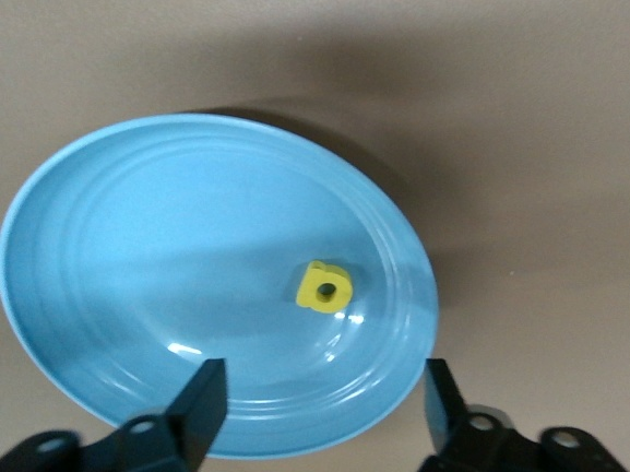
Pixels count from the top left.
Where does the blue plate @ (161, 242) sit laterally compared with the fingertips? [cm] Return JSON. Count left as positive.
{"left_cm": 8.0}

How far above or below the gripper's pointing line does the blue plate @ (161, 242) sit in the in-hand camera? [cm] Return JSON. Positive means down.
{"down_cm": -4.6}

How far should the end effector advance along its axis to be level with the blue plate @ (161, 242)? [cm] Return JSON.
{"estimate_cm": 3.9}

